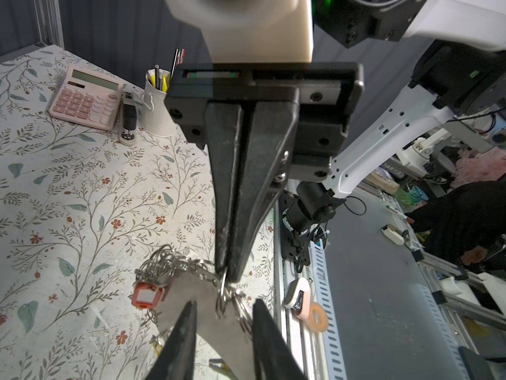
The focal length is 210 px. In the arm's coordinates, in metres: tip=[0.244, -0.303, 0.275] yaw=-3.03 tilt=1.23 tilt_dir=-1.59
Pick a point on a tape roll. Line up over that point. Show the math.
Tape roll: pixel (317, 322)
Where the gripper would land: (152, 371)
Error right in the image ≈ 0.286 m
Error up in the image ≈ 0.071 m
Image right, in the arm's axes = (cos(yaw), sin(yaw)) = (cos(-3.03), sin(-3.03)) = (-0.994, -0.111)
Image up, in the arm's axes = (-sin(yaw), cos(yaw)) = (0.111, -0.994)
Move = error right × image right + error up × image up = 0.286 × (-0.994, -0.111) + 0.071 × (0.111, -0.994) = (-0.276, -0.102) m
Goal = tip + move = (0.244, -0.303) + (-0.276, -0.102) = (-0.032, -0.405) m
Distance to move = √((-0.276)² + (-0.102)²) = 0.294 m
Lined up already (within 0.02 m)? 0.294 ≥ 0.02, so no
